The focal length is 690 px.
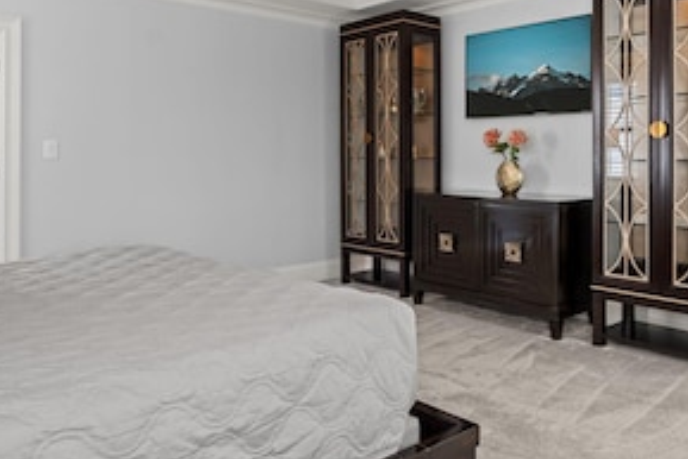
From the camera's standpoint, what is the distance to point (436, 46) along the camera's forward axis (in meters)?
5.36

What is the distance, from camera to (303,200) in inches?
232

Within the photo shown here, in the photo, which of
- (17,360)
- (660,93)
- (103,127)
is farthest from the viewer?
(103,127)

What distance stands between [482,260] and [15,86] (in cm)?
309

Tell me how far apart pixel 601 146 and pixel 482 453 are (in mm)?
1998

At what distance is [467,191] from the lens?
206 inches

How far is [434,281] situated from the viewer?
4.85 m

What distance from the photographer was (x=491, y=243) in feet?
14.5

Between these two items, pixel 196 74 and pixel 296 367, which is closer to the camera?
pixel 296 367

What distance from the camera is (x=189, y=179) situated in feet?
17.4

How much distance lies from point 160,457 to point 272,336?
1.28 ft

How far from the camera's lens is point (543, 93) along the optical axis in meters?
4.59

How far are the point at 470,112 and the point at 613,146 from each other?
156 centimetres

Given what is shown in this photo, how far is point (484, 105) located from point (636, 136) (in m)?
1.57

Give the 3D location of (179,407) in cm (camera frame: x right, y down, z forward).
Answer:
(-33, 37, 158)

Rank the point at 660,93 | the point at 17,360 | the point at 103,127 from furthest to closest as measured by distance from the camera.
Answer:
the point at 103,127 > the point at 660,93 > the point at 17,360

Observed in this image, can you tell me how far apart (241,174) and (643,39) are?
127 inches

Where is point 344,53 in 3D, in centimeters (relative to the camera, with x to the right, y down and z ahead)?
(2, -150, 572)

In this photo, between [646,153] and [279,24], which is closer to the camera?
[646,153]

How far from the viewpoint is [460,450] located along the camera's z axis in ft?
6.43

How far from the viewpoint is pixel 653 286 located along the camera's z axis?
3.57m

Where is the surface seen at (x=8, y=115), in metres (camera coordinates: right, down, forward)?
(-2.01, -0.73, 4.49)

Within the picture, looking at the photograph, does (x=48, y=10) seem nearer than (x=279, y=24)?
Yes
